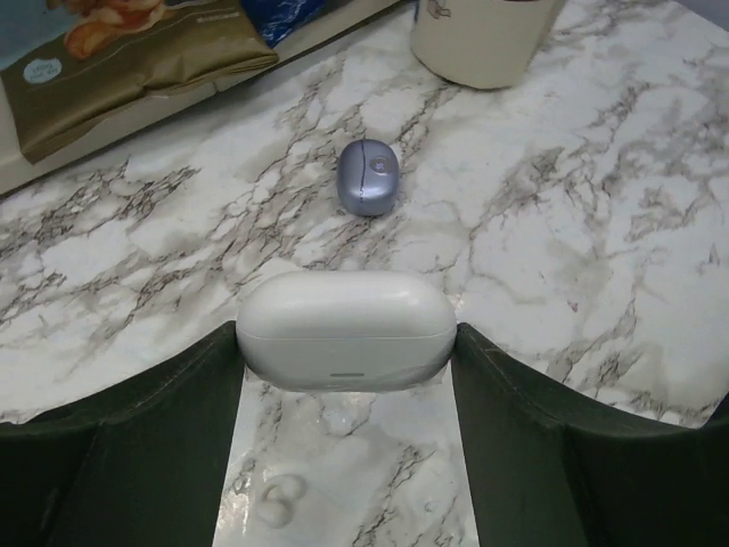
Comparing how far the point at column 607, row 457 and the charging case seen at column 369, row 178 are from the camera, the nearer is the point at column 607, row 457.
The straight-line distance between the charging case seen at column 369, row 178 and the point at column 138, row 40 is 204 mm.
Checking the point at column 400, row 507 against the point at column 171, row 286, the one with less depth is the point at column 400, row 507.
